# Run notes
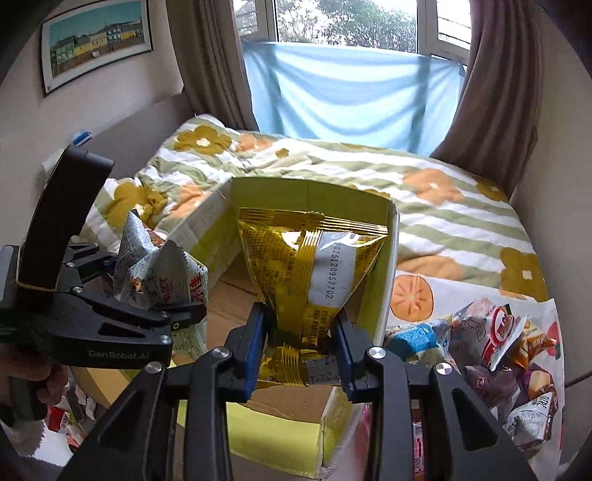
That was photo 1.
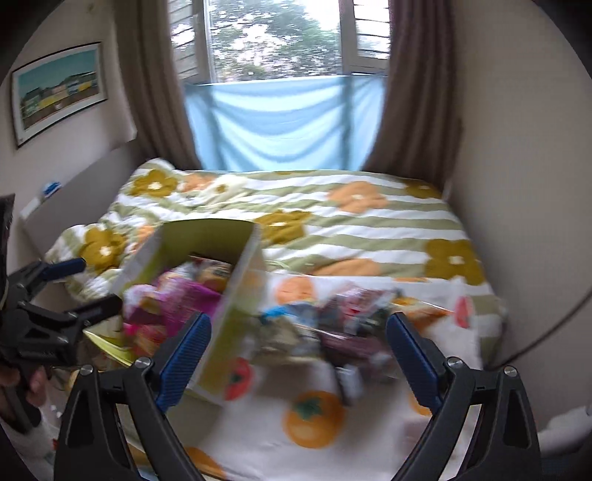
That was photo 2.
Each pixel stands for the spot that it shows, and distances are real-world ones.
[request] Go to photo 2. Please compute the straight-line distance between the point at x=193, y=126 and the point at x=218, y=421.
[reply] 170.3 centimeters
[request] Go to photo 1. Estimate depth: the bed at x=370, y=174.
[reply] 88.2 centimeters
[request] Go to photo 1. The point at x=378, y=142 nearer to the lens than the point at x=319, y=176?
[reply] no
